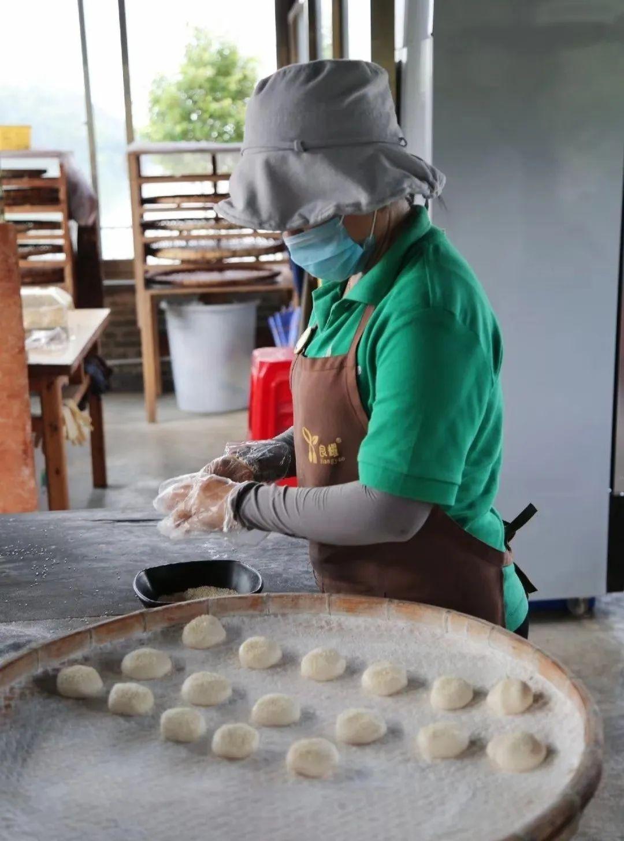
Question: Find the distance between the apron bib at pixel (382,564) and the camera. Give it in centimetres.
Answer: 205.8 cm.

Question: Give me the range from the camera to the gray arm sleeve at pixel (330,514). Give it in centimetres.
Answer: 195.7 cm.

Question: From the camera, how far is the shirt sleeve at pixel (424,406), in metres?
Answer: 1.857 m.

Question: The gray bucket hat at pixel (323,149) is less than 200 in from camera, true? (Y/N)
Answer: Y.

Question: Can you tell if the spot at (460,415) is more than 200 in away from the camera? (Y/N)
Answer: N.

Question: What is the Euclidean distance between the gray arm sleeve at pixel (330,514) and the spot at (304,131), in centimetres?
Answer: 53.6 cm.

